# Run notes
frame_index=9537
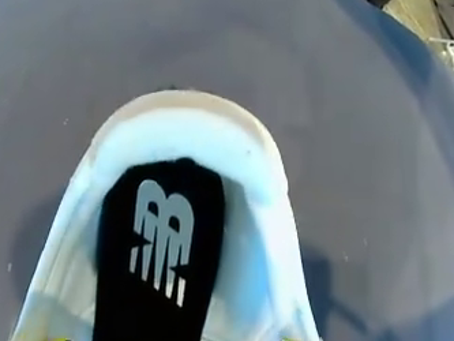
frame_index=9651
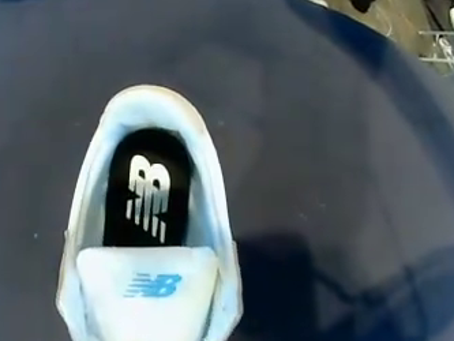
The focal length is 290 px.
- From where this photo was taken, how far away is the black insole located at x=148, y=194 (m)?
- approx. 0.196 meters
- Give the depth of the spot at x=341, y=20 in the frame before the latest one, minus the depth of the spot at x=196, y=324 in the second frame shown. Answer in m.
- 0.129 meters
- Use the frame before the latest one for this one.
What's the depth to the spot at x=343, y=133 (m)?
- approx. 0.220 meters
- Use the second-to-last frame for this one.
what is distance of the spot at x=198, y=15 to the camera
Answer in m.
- approx. 0.214 meters
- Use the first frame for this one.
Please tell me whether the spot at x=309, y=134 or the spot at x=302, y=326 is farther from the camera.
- the spot at x=309, y=134
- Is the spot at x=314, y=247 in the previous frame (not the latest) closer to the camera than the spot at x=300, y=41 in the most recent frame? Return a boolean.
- true
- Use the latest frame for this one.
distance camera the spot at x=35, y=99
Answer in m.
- approx. 0.240 meters
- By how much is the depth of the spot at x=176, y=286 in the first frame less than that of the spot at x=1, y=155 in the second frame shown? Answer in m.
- 0.090 meters
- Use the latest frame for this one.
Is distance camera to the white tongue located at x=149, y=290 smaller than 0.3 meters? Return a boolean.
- true
